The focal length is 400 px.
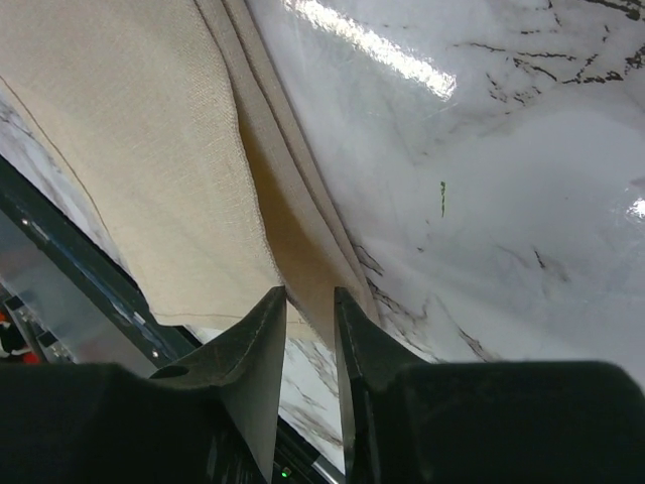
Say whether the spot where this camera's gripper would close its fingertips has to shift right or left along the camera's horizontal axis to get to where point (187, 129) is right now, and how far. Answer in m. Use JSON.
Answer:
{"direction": "left", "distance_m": 0.059}

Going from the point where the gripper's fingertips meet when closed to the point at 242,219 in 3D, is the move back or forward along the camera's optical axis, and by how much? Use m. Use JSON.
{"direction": "forward", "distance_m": 0.045}

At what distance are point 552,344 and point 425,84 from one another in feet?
0.335

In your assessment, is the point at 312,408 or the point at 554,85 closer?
the point at 554,85

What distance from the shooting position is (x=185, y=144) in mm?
197

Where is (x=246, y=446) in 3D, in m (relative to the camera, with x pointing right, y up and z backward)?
(-0.015, -0.039, -0.076)

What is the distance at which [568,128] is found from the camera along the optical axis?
106 mm

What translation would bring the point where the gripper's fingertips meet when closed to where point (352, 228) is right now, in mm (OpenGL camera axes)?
(18, 26, -23)

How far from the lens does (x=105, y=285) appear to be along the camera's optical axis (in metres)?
0.434

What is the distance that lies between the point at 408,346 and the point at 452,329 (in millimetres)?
29

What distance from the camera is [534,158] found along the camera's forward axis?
4.53 inches

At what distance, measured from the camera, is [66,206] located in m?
0.382

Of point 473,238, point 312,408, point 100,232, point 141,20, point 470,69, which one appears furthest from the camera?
point 100,232

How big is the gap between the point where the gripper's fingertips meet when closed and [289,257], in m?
0.034

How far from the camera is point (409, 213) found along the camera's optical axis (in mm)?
150

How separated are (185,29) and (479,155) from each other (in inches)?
4.71

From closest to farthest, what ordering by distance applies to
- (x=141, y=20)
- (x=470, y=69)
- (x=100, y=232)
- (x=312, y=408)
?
1. (x=470, y=69)
2. (x=141, y=20)
3. (x=312, y=408)
4. (x=100, y=232)

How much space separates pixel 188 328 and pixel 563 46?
330mm

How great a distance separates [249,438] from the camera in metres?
0.079

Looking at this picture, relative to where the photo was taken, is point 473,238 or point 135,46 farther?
point 135,46

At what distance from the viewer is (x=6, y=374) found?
3.4 cm

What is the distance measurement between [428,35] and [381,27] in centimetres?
1.6

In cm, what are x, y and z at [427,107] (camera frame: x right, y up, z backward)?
(3.3, 4.4, -12.6)

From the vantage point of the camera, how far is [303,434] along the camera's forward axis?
1.034 feet

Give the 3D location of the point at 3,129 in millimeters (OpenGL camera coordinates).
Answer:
(-311, 110, -378)

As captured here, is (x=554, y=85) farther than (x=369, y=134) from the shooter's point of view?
No

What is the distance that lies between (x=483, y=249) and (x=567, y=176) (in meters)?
0.037
